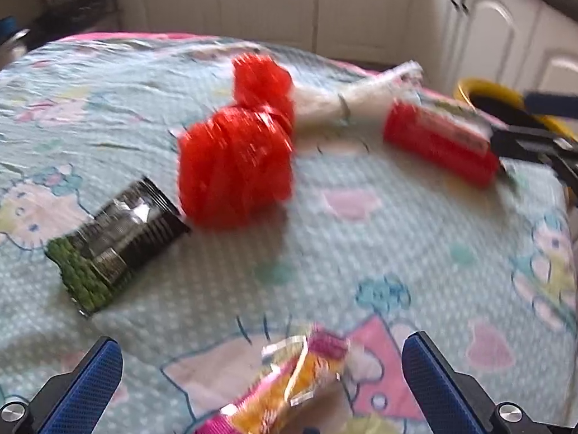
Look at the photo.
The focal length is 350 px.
From this photo, how wide is the red plastic bag near (237,155)?
A: 57 mm
B: 30 mm
A
How far is the snack packet near (306,364) to the red plastic bag near (237,155)?
A: 103 mm
B: 50 mm
C: 215 mm
D: 24 mm
A
Compare the depth of the snack packet near (306,364) and the red plastic bag near (237,155). Which is farther?
A: the red plastic bag
B: the snack packet
A
